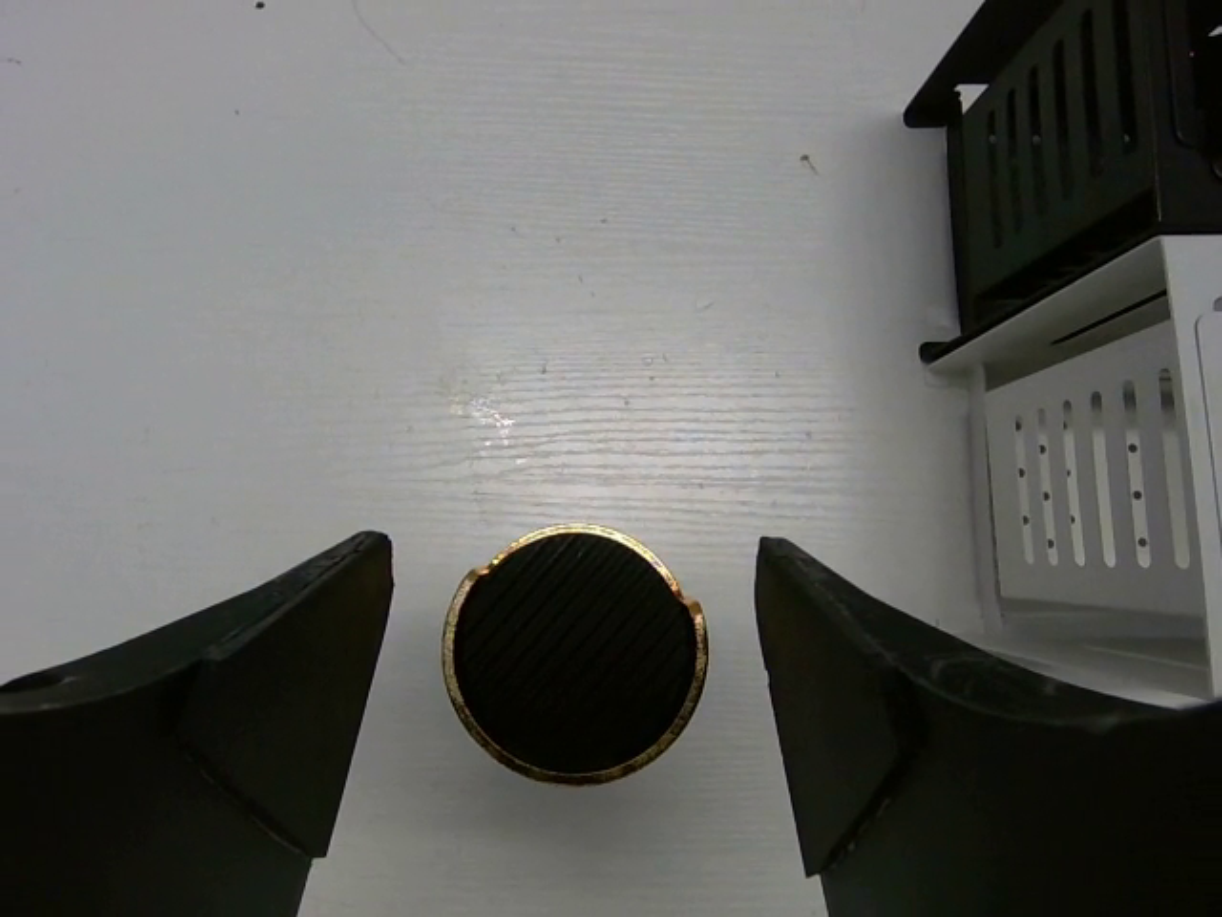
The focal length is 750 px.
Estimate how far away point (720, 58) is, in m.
0.315
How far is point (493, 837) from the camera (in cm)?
27.9
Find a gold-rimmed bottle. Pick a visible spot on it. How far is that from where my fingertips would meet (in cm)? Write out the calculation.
Where the fingertips would meet: pixel (569, 550), depth ≈ 14.9 cm
Gold-rimmed bottle: pixel (573, 654), depth ≈ 12.1 cm
Forward = object depth - fingertip depth = 12.1 - 14.9 = -2.8 cm
Right of the fingertips ≈ 0.2 cm
Down from the fingertips ≈ 1.4 cm
Straight-line distance = √(forward² + right² + down²) = √((-2.8)² + 0.2² + 1.4²) = 3.1 cm
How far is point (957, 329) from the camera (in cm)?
30.3
